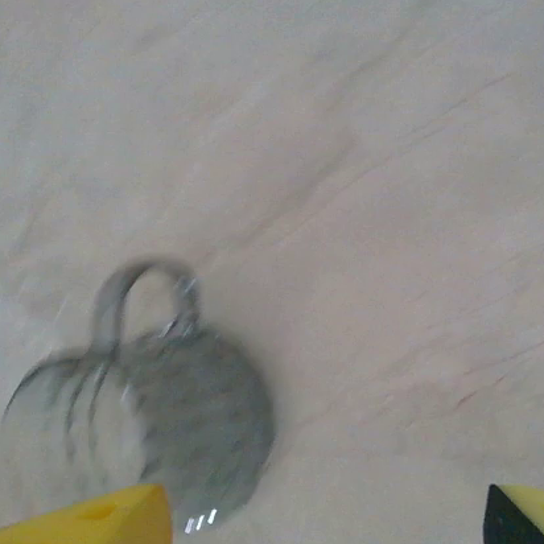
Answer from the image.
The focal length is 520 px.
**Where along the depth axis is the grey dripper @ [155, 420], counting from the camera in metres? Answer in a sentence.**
The estimated depth of the grey dripper @ [155, 420] from the camera is 0.210 metres.

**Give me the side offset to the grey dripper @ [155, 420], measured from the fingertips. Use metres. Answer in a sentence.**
To line the gripper up with the grey dripper @ [155, 420], it needs to move 0.069 metres to the left.

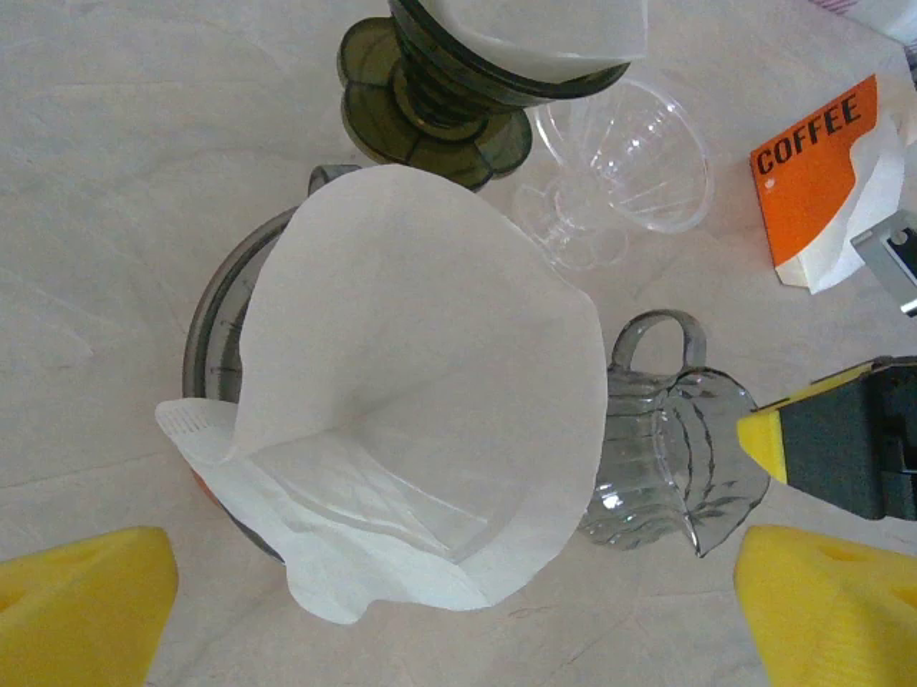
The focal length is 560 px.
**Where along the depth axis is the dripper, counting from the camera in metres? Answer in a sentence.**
The estimated depth of the dripper from the camera is 0.130 metres.

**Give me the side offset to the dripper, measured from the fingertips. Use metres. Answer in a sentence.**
To line the gripper up with the dripper, it needs to move 0.055 metres to the left.

